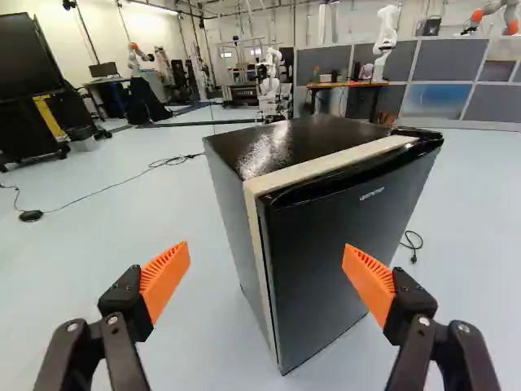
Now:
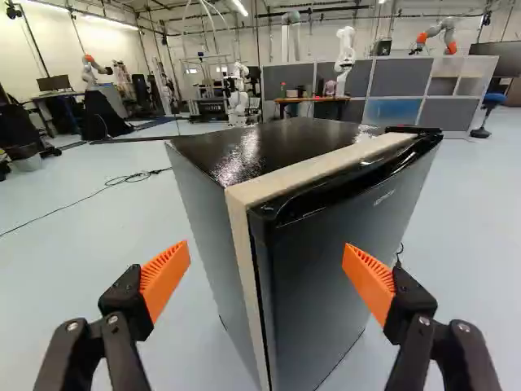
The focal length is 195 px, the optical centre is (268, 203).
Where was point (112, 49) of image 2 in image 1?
[154, 34]
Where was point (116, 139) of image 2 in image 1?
[157, 124]
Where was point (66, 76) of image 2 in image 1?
[113, 63]
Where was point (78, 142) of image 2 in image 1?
[125, 125]
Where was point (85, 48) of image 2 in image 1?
[130, 35]
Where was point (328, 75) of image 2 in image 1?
[366, 58]
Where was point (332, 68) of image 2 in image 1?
[371, 51]
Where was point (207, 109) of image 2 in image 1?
[239, 94]
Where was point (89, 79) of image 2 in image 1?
[133, 66]
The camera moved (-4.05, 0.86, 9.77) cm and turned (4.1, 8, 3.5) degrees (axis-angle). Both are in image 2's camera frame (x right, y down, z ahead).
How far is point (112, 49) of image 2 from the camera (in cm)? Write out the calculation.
Same point in image 1: (154, 34)
Lens distortion: too large to triangulate
Depth ≈ 570.1 cm
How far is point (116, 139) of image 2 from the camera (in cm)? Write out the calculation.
Same point in image 1: (157, 124)
Lens distortion: small
With the camera's turn undone = (157, 124) rotated by (-4.1, -8, -3.5) degrees = (116, 141)
Disparity in y = 141 - 139 = 2 px, too small to triangulate
Depth ≈ 445.6 cm
